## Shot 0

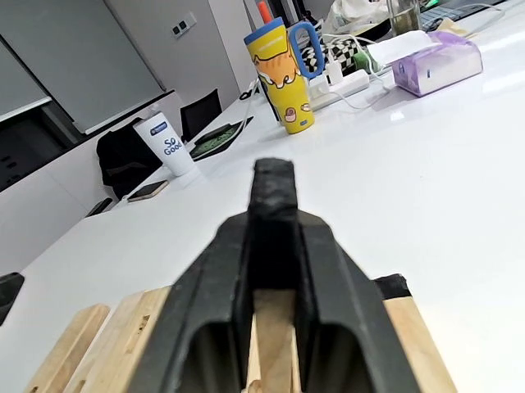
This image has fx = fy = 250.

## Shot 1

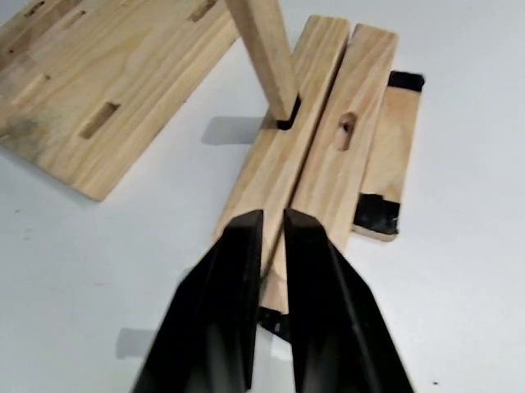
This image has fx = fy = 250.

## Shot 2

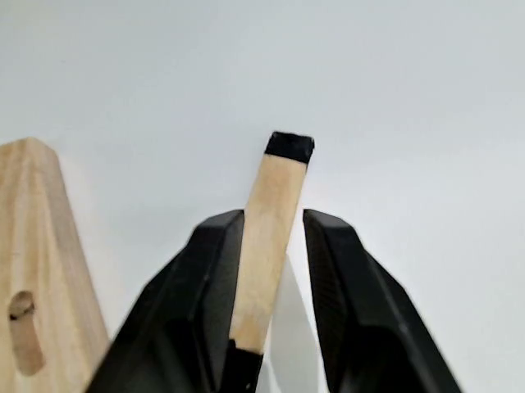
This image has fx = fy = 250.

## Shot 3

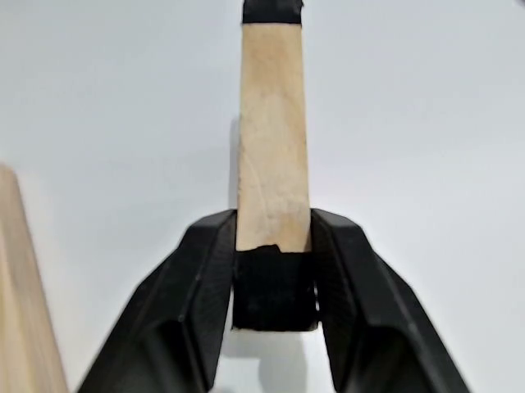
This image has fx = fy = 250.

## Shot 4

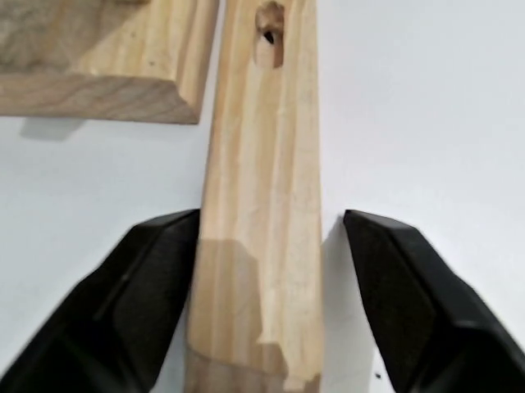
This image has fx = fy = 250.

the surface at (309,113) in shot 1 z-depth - 17 centimetres.
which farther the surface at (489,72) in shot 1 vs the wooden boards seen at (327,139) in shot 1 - The surface at (489,72) in shot 1.
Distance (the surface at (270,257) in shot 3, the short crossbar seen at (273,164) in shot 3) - 4 centimetres.
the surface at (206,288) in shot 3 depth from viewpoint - 6 centimetres.
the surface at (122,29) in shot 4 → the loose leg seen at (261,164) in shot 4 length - 7 centimetres.
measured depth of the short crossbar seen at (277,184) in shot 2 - 14 centimetres.
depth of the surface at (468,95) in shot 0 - 35 centimetres.
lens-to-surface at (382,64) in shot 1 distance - 18 centimetres.
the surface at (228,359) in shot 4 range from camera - 7 centimetres.
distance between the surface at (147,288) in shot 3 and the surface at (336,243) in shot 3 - 5 centimetres.
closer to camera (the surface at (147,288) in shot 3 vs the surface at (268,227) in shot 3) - The surface at (147,288) in shot 3.
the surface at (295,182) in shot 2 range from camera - 14 centimetres.
